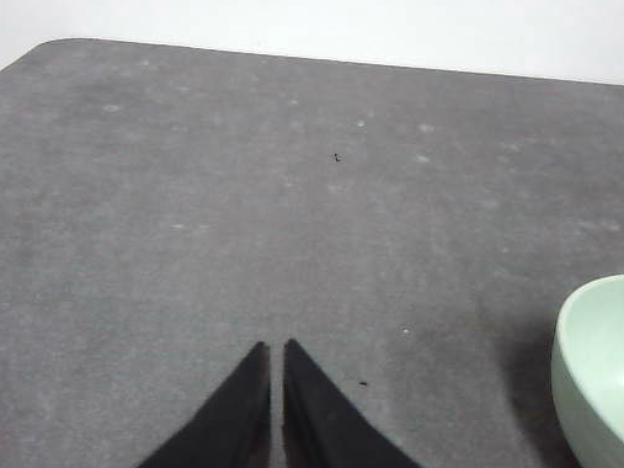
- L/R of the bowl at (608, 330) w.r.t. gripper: Right.
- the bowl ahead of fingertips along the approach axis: 0.128 meters.
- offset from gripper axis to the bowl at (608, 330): Right by 0.157 meters, down by 0.071 meters.
